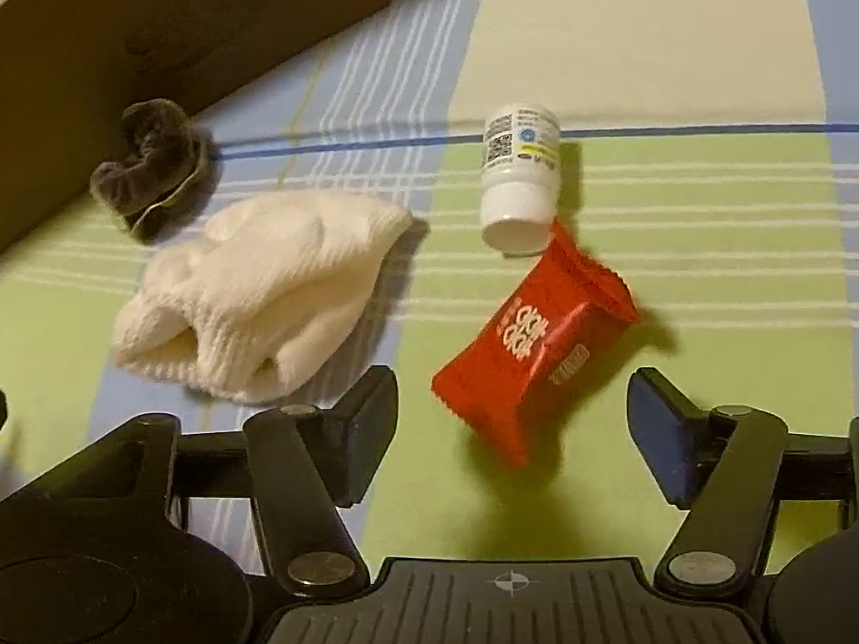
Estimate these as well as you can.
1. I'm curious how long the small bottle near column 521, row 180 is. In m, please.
0.051 metres
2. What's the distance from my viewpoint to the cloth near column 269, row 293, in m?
0.189 metres
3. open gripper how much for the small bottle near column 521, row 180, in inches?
1.0 inches
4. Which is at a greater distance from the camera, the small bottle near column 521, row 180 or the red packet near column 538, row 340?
the small bottle
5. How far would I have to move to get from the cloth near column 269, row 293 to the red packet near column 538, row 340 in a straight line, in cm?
8.3 centimetres
